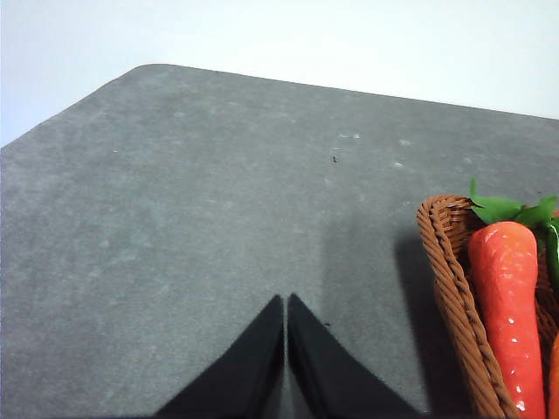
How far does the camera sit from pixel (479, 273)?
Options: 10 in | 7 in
10 in

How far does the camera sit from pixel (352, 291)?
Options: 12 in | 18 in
12 in

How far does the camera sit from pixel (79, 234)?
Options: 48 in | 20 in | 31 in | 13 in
13 in

